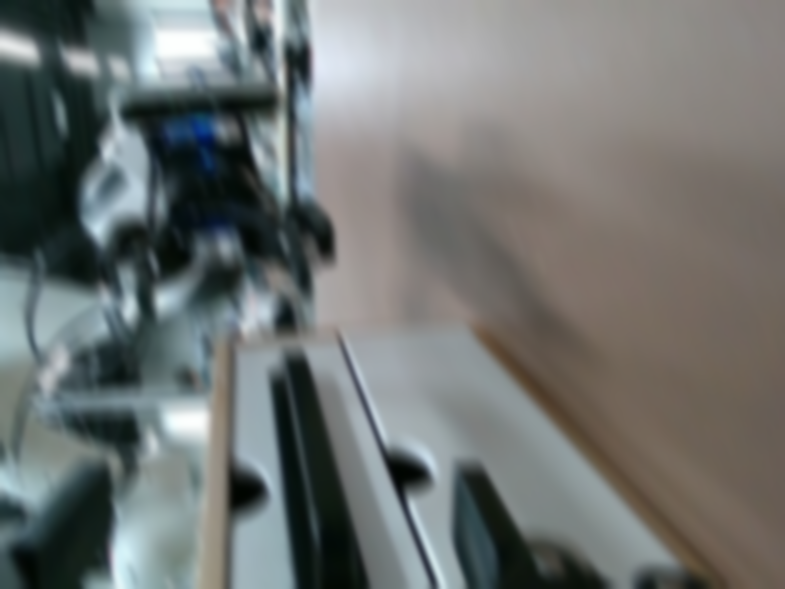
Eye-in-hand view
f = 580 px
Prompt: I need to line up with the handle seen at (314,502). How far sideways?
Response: It's 0.7 centimeters to the right.

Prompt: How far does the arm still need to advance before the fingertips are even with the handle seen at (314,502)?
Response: Estimated 4.5 centimeters.

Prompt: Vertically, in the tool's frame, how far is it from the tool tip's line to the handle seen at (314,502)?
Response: Target offset 3.3 centimeters down.

